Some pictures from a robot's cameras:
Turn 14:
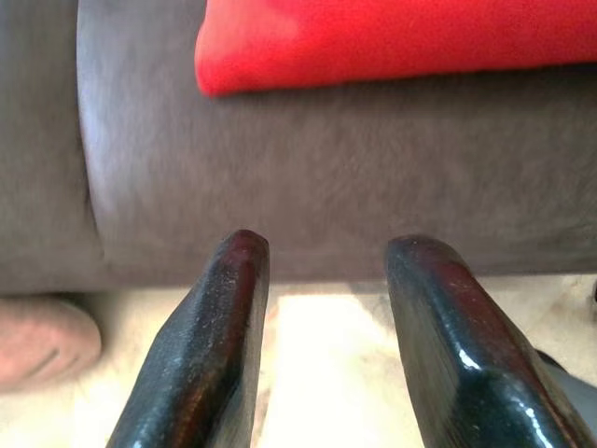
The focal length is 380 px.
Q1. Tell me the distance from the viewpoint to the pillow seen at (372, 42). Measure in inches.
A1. Approximately 7.9 inches

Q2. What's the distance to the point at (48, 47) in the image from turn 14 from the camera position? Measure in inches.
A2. Approximately 12.3 inches

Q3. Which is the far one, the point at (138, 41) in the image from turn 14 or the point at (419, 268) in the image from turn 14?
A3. The point at (138, 41) in the image from turn 14

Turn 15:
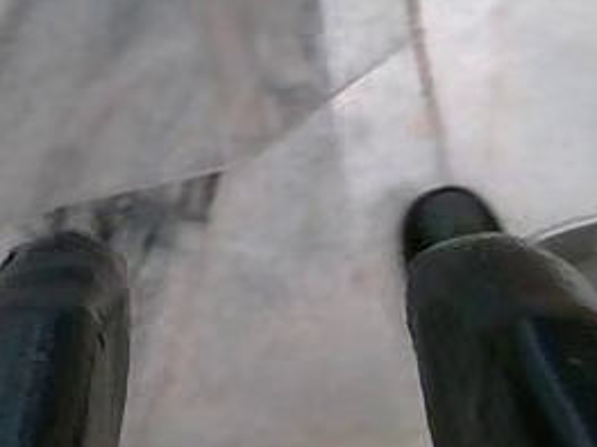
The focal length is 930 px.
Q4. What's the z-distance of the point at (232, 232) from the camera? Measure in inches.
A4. Approximately 24.4 inches

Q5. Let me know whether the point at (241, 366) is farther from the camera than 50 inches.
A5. Nope

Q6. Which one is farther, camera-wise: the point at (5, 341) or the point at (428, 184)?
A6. The point at (428, 184)

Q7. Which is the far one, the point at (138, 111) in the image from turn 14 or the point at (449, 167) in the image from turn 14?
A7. The point at (138, 111) in the image from turn 14

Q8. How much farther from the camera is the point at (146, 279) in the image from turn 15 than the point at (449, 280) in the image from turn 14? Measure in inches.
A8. 21.8 inches

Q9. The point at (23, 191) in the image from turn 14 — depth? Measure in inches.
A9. Approximately 12.6 inches

